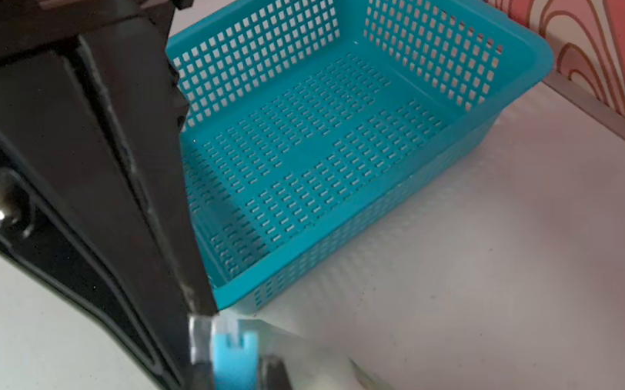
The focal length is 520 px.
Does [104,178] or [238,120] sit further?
[238,120]

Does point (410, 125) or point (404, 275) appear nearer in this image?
point (404, 275)

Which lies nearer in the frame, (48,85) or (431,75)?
(48,85)

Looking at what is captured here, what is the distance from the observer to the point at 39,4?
0.105 meters

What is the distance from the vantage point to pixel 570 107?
1.775ft

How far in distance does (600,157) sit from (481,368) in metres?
0.221

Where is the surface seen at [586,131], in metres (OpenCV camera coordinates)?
(0.253, -0.060, 0.524)

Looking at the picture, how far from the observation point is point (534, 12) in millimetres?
576

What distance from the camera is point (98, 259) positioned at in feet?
0.352

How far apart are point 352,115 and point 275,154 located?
0.303ft

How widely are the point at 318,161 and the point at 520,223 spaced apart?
0.598 feet

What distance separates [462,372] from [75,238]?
0.364 meters

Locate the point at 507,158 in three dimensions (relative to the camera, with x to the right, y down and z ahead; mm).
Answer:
(177, -36, 513)

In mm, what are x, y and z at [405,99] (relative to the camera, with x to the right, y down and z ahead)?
(95, -97, 561)

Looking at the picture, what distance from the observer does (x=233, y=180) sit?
520mm

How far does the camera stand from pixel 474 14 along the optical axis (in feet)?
1.562

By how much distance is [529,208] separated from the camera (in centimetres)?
48.5

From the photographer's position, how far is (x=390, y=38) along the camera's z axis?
571 millimetres

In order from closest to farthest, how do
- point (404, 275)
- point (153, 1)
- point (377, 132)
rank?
point (153, 1)
point (404, 275)
point (377, 132)

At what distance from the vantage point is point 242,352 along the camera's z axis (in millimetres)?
95

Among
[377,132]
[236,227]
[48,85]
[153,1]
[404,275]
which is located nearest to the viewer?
[48,85]

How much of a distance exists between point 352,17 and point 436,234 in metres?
0.258

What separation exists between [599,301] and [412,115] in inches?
8.37
